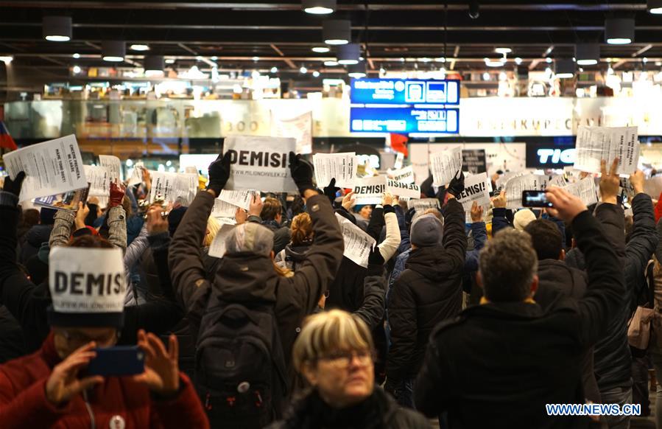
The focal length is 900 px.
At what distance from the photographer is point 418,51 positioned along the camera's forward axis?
917 inches

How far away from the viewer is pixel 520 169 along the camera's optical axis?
1977cm

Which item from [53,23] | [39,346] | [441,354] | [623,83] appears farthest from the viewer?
[623,83]

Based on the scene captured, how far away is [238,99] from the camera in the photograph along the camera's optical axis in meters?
21.0

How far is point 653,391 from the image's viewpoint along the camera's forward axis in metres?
8.55

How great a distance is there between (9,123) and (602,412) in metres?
19.9

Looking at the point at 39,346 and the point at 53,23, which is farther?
the point at 53,23

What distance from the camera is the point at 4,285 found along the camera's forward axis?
3.56 metres

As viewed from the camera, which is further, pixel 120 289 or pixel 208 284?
pixel 208 284

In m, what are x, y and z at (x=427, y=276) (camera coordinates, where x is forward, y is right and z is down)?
(5.52, 0.59, 0.38)

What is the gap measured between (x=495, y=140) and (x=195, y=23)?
7376 millimetres

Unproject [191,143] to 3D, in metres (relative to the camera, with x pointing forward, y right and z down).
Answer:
(20.98, -3.24, -1.65)

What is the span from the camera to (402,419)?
2443mm

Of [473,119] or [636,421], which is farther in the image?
[473,119]

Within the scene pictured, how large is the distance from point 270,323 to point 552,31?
17.8 meters

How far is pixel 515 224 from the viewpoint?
6598 mm

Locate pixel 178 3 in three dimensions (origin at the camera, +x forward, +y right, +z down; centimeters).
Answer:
(1585, -268, -371)

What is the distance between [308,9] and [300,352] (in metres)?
10.4

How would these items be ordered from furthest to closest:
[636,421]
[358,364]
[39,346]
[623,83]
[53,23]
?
1. [623,83]
2. [53,23]
3. [636,421]
4. [39,346]
5. [358,364]

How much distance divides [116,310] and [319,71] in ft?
65.6

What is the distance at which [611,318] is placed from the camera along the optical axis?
3221mm

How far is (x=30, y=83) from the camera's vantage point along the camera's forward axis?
76.2 feet

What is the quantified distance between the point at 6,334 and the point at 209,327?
114cm
